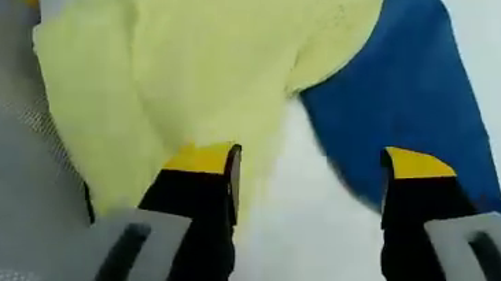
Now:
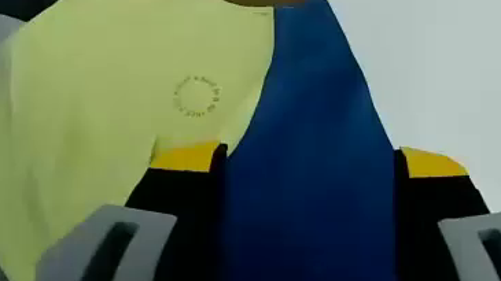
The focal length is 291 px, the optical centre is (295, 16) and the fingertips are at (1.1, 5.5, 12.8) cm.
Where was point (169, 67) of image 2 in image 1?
out of view
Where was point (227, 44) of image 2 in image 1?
out of view
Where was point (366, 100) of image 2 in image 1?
[450, 34]
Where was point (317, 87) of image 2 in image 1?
[418, 17]
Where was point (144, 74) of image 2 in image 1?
out of view
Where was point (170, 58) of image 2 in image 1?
out of view
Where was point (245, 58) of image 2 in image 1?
out of view
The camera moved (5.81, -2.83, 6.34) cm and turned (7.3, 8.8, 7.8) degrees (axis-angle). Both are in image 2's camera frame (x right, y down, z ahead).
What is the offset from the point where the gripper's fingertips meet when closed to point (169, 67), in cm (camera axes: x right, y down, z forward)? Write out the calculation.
Match in image 1: out of view, so can't triangulate
Depth by eye ≈ 20.6 cm
Right of the camera ≈ -9.7 cm
Down from the camera ≈ 3.9 cm
From the fingertips = (right, down, depth) - fingertips = (-9.7, 3.9, 20.6) - (1.1, 5.5, 12.8) = (-10.8, -1.6, 7.8) cm
Between the fingers? no
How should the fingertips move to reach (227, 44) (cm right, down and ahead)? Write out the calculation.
Match in image 1: out of view, so can't triangulate
Depth by eye ≈ 22.4 cm
Right of the camera ≈ -5.4 cm
Down from the camera ≈ 2.2 cm
From the fingertips = (right, down, depth) - fingertips = (-5.4, 2.2, 22.4) - (1.1, 5.5, 12.8) = (-6.5, -3.3, 9.6) cm
Between the fingers? no
